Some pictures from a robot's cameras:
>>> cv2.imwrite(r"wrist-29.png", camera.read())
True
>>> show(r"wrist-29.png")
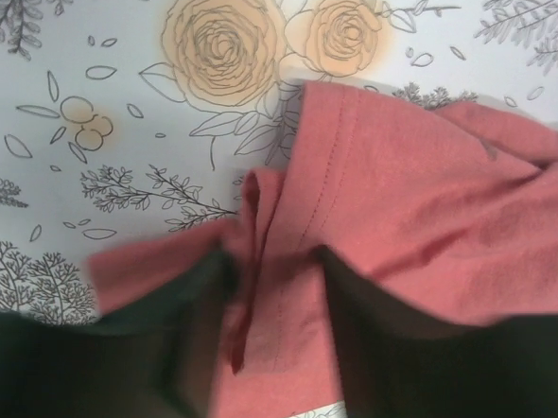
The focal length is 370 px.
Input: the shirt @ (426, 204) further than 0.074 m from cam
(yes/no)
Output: yes
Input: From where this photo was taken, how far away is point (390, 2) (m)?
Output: 0.126 m
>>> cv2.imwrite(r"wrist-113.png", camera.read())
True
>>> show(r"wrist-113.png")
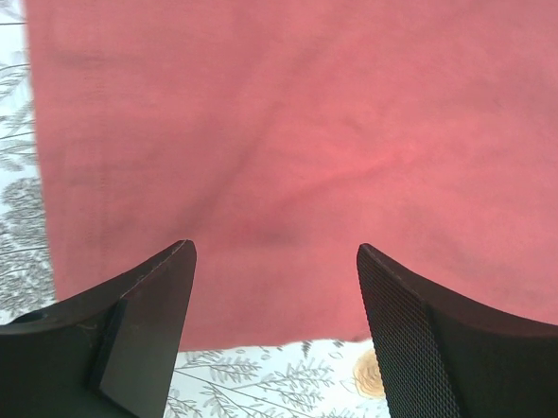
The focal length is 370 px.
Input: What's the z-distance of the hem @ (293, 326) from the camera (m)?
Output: 0.236 m
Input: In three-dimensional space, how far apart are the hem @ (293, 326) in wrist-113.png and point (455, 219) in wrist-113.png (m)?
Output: 0.121 m
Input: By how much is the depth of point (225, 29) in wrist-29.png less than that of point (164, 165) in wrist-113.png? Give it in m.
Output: 0.089 m
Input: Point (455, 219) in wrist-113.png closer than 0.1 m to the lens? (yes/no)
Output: no
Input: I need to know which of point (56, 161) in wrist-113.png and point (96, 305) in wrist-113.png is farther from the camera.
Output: point (56, 161) in wrist-113.png
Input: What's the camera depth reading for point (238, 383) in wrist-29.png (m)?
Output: 0.183 m
